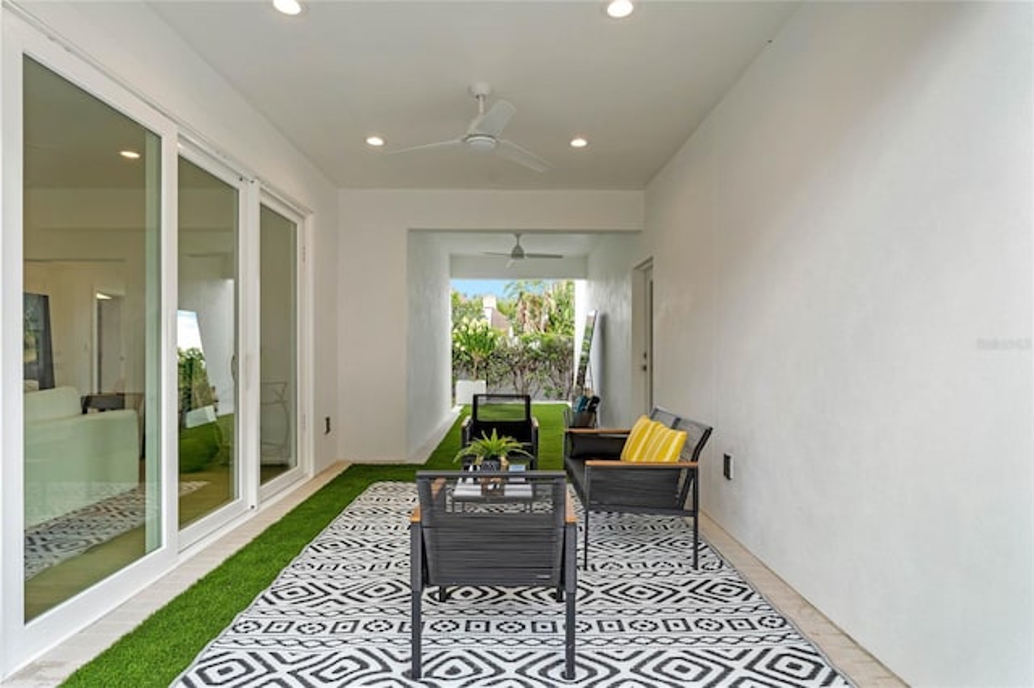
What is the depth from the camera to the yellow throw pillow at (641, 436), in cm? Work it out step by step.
Edge pixels: (648, 416), (627, 462)
True span parallel to the image plane ≈ 33.1 cm
Span in pixels = sqrt((648 - 627)^2 + (462 - 416)^2) = 51 px
Focal length ≈ 570 px
Depth = focal length * true span / span in pixels = 570 * 33.1 / 51 = 369.9 cm
